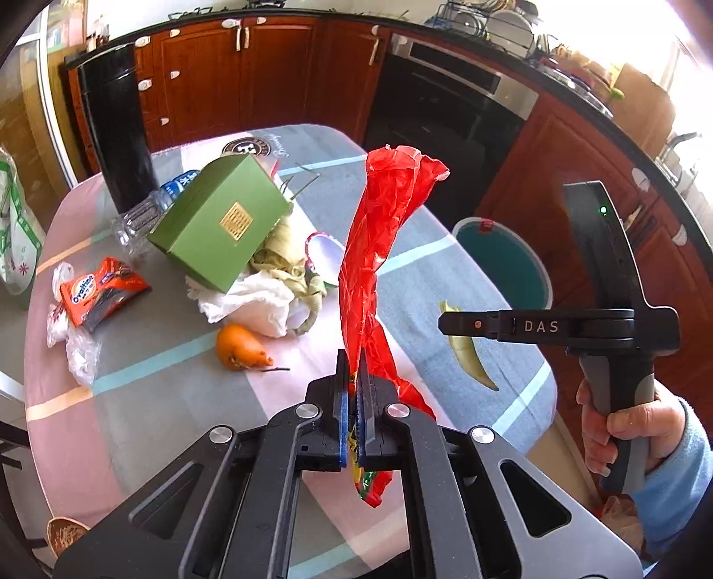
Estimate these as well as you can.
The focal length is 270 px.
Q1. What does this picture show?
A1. A black gripper holds up a crumpled wrapper over a kitchen table cluttered with packaging and scraps, while a person on the right holds another black device.

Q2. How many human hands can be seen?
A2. One human hand can be seen.

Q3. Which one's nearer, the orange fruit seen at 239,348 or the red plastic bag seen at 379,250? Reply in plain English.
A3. Looks like the red plastic bag.

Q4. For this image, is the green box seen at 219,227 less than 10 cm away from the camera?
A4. no

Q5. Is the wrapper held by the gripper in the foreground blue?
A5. No, the wrapper held by the gripper is mostly red.

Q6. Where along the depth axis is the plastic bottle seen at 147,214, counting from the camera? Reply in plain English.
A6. Roughly 21.0 cm.

